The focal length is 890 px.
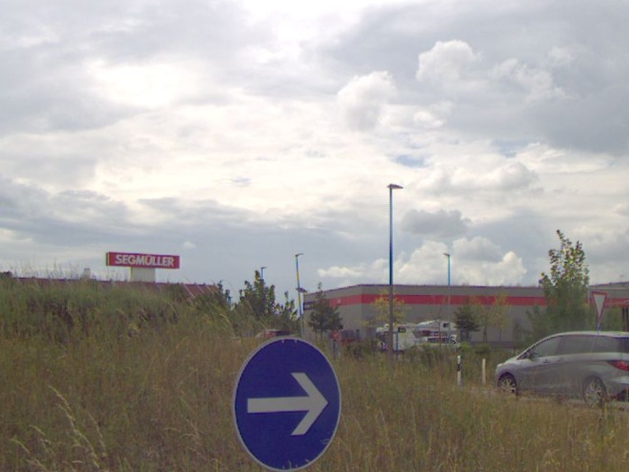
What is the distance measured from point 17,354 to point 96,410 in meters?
2.04

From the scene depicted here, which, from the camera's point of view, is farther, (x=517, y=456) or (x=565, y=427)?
(x=565, y=427)

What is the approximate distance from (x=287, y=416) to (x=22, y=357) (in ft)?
14.5

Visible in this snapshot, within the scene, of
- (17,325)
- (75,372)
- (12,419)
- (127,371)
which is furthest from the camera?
(17,325)

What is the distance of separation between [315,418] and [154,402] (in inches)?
125

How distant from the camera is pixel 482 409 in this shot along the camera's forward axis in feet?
34.9

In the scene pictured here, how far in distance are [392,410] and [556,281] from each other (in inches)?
1429

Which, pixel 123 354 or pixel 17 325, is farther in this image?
pixel 17 325

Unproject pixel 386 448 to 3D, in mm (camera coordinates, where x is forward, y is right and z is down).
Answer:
(6454, 524, 1497)

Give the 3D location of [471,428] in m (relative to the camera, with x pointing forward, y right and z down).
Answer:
(8.94, 1.57, 1.86)

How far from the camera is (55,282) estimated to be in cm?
1024

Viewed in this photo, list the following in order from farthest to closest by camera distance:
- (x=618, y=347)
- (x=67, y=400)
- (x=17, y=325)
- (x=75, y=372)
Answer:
(x=618, y=347) > (x=17, y=325) > (x=75, y=372) > (x=67, y=400)

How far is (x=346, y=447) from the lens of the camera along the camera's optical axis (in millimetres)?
7239

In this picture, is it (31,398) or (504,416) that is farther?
(504,416)

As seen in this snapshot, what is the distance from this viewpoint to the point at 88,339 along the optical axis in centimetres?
838

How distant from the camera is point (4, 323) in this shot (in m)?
8.38

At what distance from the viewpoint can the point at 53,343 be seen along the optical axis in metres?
8.79

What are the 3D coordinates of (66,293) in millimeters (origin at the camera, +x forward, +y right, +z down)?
(10024, -2847, 631)

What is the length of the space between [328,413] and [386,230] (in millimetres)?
28606

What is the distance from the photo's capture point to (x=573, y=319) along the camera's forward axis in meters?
41.6

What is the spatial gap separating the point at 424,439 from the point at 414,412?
116cm

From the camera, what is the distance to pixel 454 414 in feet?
28.9

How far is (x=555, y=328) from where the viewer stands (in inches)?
1631
